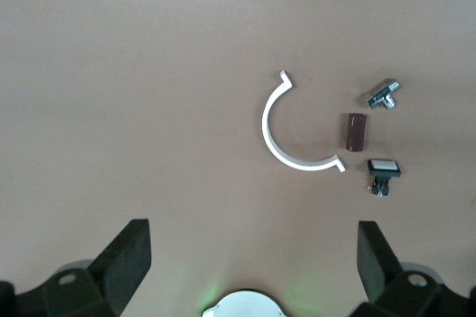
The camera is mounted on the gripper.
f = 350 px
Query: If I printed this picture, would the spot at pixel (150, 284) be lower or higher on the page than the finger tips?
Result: lower
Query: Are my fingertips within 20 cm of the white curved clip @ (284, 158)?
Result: nope
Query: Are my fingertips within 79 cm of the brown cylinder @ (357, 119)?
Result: yep
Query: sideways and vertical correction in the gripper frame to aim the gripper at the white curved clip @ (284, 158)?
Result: right 2.4 cm / down 6.3 cm
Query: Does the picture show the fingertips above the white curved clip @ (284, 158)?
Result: nope
